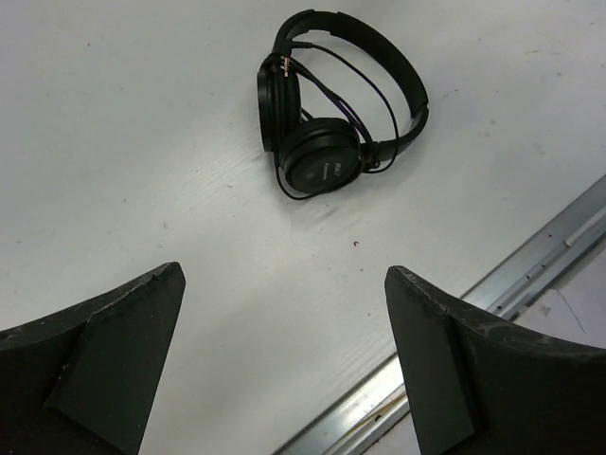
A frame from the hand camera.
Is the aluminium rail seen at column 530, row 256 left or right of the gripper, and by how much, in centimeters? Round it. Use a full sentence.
I need to move sideways to line up with the aluminium rail seen at column 530, row 256, and the move is 22 centimeters right.
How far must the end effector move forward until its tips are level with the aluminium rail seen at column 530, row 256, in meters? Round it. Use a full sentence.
Along where the gripper points, the separation between its tips and the aluminium rail seen at column 530, row 256 is 0.12 meters.
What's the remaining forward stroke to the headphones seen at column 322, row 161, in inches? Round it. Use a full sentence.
To be level with the headphones seen at column 322, row 161, the gripper must still advance 6 inches.
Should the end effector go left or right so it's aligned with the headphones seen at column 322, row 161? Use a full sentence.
The headphones seen at column 322, row 161 is positioned to the gripper's right.
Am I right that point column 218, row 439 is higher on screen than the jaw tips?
No.
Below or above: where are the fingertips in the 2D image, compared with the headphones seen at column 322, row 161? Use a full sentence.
The fingertips appear below the headphones seen at column 322, row 161 in the 2D image.
